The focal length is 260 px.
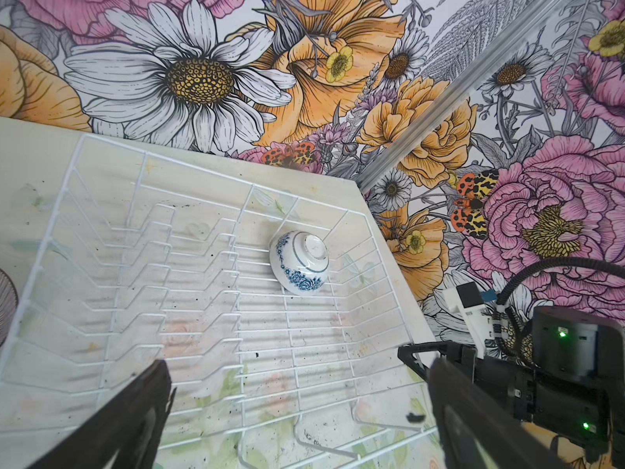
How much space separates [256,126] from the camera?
53.9cm

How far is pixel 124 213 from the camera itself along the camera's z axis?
0.368 meters

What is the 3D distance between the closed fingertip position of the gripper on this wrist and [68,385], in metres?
0.301

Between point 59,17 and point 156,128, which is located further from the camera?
point 156,128

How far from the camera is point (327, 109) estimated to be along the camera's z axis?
57.8cm

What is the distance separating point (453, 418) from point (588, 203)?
2.157ft

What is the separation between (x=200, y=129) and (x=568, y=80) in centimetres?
73.1

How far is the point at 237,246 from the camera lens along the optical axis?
1.486 feet

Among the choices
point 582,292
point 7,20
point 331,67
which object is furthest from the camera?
point 582,292

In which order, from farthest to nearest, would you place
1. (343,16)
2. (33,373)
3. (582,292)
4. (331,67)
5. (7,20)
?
(582,292) > (331,67) > (343,16) > (7,20) > (33,373)

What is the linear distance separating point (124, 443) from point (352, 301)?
509 mm

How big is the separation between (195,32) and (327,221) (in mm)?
422

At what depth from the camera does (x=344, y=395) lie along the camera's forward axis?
43.5 centimetres

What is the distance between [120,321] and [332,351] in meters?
0.318

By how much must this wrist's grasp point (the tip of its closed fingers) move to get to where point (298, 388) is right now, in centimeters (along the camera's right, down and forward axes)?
(-1.7, 16.0, 29.2)

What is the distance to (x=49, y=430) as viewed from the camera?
23.5cm

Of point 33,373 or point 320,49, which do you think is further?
point 320,49

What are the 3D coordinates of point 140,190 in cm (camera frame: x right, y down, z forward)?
(-27.1, -6.4, 39.9)

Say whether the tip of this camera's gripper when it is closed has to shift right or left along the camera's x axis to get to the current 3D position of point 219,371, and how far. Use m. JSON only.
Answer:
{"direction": "left", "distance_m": 0.116}

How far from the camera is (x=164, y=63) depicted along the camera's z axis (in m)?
0.378

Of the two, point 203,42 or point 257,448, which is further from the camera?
point 203,42

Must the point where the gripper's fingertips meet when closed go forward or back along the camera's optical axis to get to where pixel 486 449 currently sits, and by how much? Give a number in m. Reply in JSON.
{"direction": "back", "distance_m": 0.021}

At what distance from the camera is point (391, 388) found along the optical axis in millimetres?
500

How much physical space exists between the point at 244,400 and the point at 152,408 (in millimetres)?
297

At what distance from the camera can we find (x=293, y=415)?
0.367 meters

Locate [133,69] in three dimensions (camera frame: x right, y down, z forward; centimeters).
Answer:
(-26.5, -22.7, 36.8)

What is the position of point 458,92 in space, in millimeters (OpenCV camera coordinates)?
(364, -332, 664)
